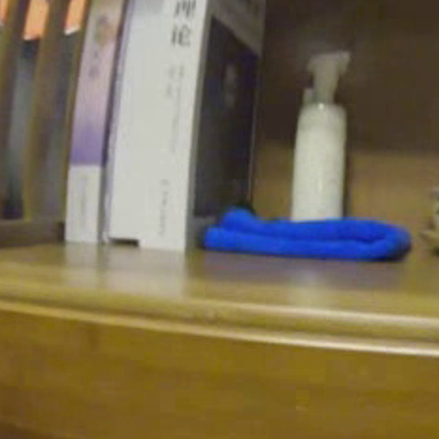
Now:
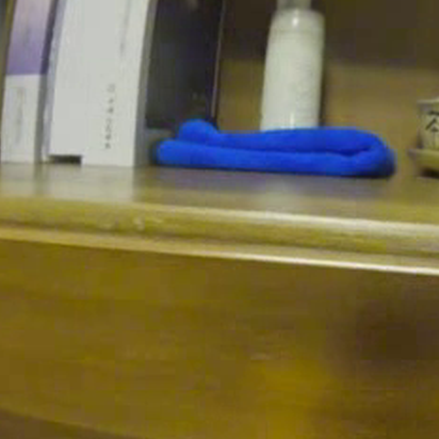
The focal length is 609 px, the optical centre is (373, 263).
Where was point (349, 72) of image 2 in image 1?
[368, 159]
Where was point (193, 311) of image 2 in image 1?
[253, 379]
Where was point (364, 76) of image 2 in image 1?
[381, 161]
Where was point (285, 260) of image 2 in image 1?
[318, 345]
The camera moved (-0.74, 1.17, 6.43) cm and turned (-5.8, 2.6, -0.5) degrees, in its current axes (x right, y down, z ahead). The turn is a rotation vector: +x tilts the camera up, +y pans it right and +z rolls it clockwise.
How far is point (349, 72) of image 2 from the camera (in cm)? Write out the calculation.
In image 1: (368, 159)
Lens distortion: too large to triangulate
Estimated depth: about 46.8 cm
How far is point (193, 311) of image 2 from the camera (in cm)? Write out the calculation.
In image 1: (253, 379)
Lens distortion: too large to triangulate
Estimated depth: about 14.5 cm
